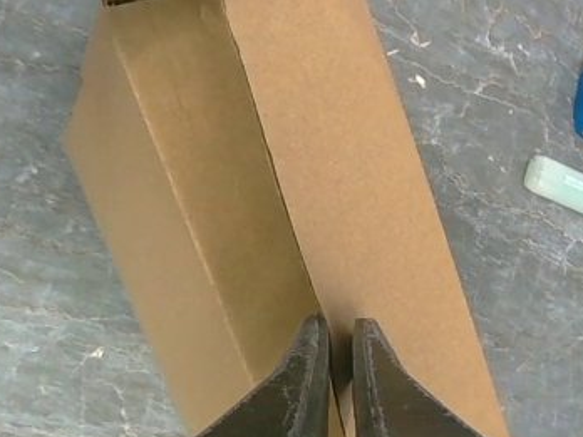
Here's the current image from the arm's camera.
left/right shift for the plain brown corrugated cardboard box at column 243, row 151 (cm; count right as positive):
-2.4
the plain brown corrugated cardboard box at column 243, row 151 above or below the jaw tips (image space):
above
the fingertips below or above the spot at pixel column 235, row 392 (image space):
above
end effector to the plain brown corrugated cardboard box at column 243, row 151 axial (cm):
3.9
